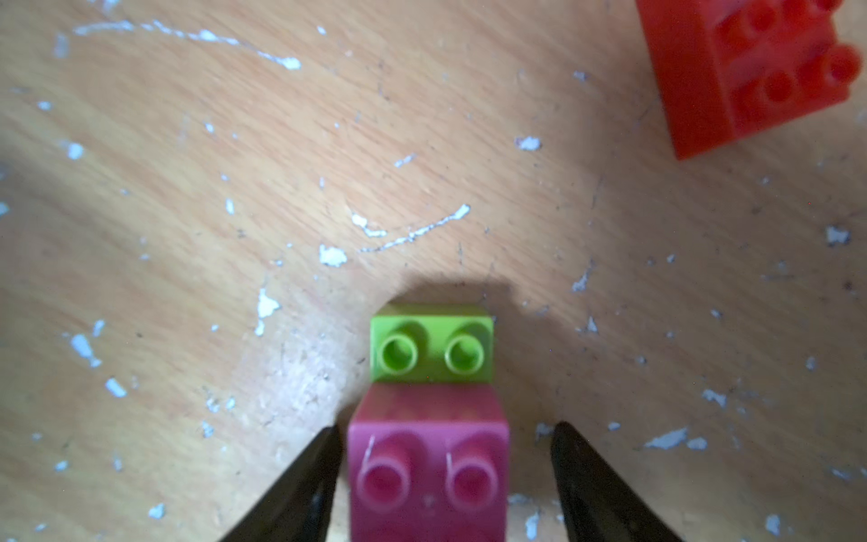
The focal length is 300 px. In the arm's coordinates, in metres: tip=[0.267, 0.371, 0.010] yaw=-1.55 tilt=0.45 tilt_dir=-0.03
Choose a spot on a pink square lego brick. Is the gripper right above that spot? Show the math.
Pink square lego brick: at (429, 433)
Going straight down, the gripper lands at: (438, 442)
Gap right in the picture ≈ -0.003 m
Gap up in the picture ≈ 0.016 m
Picture right, in the arm's axes = (cos(yaw), sin(yaw)) = (cos(-1.55), sin(-1.55)) = (0.021, -1.000)
Picture up, in the arm's axes = (-sin(yaw), cos(yaw)) = (1.000, 0.021)
Move = gap right × picture right + gap up × picture up = -0.003 × (0.021, -1.000) + 0.016 × (1.000, 0.021) = (0.016, 0.003) m
New position = tip + move = (0.267, 0.371) + (0.016, 0.003) = (0.283, 0.374) m
Length of the move = √(0.016² + 0.003²) = 0.016 m
Lined up (within 0.02 m)? 0.016 < 0.02, so yes
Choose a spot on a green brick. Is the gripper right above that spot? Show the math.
Green brick: at (431, 343)
Going straight down, the gripper lands at: (438, 442)
Gap right in the picture ≈ -0.002 m
Gap up in the picture ≈ 0.032 m
Picture right, in the arm's axes = (cos(yaw), sin(yaw)) = (cos(-1.55), sin(-1.55)) = (0.021, -1.000)
Picture up, in the arm's axes = (-sin(yaw), cos(yaw)) = (1.000, 0.021)
Move = gap right × picture right + gap up × picture up = -0.002 × (0.021, -1.000) + 0.032 × (1.000, 0.021) = (0.032, 0.003) m
New position = tip + move = (0.267, 0.371) + (0.032, 0.003) = (0.299, 0.374) m
Length of the move = √(0.032² + 0.003²) = 0.032 m
Lined up (within 0.02 m)? 0.032 ≥ 0.02, so no
